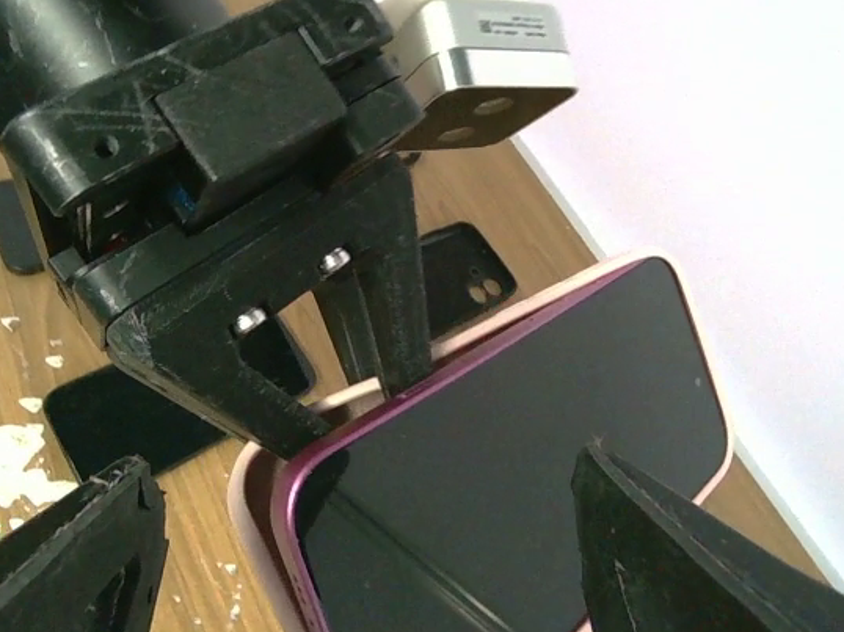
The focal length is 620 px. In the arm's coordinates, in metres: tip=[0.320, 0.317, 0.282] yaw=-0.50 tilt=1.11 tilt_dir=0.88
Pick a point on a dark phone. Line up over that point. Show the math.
Dark phone: pixel (438, 543)
Spot straight below the gripper: (336, 515)
Offset right in the picture ≈ 0.024 m
Offset up in the picture ≈ -0.002 m
Picture right, in the arm's axes = (cos(yaw), sin(yaw)) = (cos(-0.50), sin(-0.50)) = (0.878, -0.479)
Picture up, in the arm's axes = (-sin(yaw), cos(yaw)) = (0.479, 0.878)
Move = offset right × picture right + offset up × picture up = 0.024 × (0.878, -0.479) + (-0.002) × (0.479, 0.878) = (0.020, -0.013) m
Target = tip + move = (0.320, 0.317) + (0.020, -0.013) = (0.340, 0.304) m
Length of the move = √(0.020² + (-0.013)²) = 0.024 m
Already lined up (within 0.02 m)? 0.024 ≥ 0.02, so no
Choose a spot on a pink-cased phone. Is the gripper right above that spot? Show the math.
Pink-cased phone: pixel (258, 471)
Spot straight below the gripper: (336, 515)
Offset right in the picture ≈ -0.012 m
Offset up in the picture ≈ 0.012 m
Picture right, in the arm's axes = (cos(yaw), sin(yaw)) = (cos(-0.50), sin(-0.50)) = (0.878, -0.479)
Picture up, in the arm's axes = (-sin(yaw), cos(yaw)) = (0.479, 0.878)
Move = offset right × picture right + offset up × picture up = -0.012 × (0.878, -0.479) + 0.012 × (0.479, 0.878) = (-0.005, 0.016) m
Target = tip + move = (0.320, 0.317) + (-0.005, 0.016) = (0.315, 0.333) m
Length of the move = √((-0.005)² + 0.016²) = 0.017 m
Lined up (within 0.02 m)? 0.017 < 0.02, so yes
